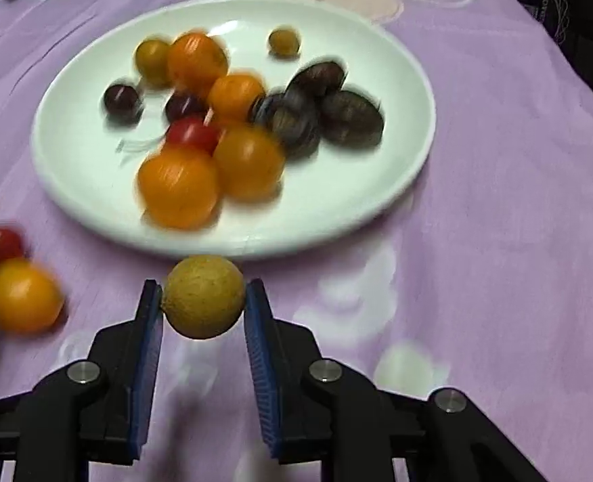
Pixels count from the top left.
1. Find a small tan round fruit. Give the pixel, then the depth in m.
(204,296), 0.109 m
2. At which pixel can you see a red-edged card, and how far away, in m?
no red-edged card in this image
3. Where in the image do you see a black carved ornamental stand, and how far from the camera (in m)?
not in frame
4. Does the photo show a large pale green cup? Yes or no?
no
